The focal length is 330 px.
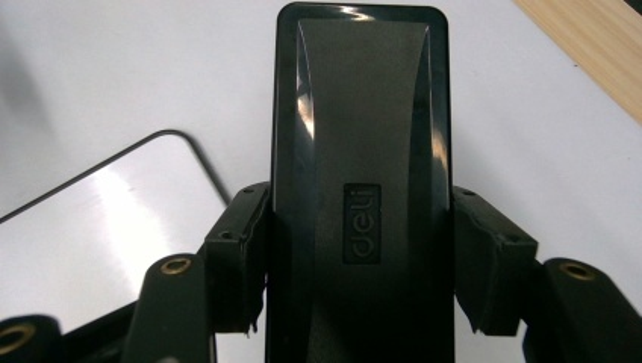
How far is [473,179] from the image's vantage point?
0.20 meters

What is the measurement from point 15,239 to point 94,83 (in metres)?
0.11

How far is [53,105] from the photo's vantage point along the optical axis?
22.0 cm

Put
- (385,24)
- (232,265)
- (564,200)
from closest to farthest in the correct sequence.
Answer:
1. (232,265)
2. (385,24)
3. (564,200)

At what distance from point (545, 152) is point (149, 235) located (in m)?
0.25

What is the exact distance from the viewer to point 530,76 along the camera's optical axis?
0.22 m

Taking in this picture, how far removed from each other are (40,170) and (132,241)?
0.08 metres

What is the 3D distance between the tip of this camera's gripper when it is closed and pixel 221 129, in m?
0.13

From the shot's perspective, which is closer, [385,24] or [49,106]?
[385,24]

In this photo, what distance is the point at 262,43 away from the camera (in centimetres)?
23.1

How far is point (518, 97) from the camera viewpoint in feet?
0.71

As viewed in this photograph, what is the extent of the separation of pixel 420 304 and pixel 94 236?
192 mm

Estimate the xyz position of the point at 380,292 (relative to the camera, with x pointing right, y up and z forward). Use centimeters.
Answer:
(1.4, -2.6, 7.6)

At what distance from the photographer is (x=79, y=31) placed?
23.7 cm

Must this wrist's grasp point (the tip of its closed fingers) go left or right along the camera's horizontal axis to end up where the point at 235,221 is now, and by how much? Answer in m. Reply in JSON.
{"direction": "left", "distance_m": 0.027}

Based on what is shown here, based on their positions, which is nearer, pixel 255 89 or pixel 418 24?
pixel 418 24

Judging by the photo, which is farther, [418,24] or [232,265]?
[418,24]

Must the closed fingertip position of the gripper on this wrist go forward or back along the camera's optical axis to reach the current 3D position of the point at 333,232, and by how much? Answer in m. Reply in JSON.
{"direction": "back", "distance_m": 0.035}

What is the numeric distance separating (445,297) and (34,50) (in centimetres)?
30.5

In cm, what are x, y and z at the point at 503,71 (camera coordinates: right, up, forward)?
(12.3, 7.4, 22.0)

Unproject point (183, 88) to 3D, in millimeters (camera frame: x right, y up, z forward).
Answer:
(-92, 63, 221)

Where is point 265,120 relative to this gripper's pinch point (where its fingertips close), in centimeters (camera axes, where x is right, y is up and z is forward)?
(-4.4, 4.6, 10.1)

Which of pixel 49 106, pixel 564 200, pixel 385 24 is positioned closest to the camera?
pixel 385 24

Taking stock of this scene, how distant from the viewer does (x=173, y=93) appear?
22.0cm

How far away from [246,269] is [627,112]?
0.27 metres

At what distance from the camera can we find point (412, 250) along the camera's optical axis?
3.05 inches

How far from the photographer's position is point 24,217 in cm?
19.5
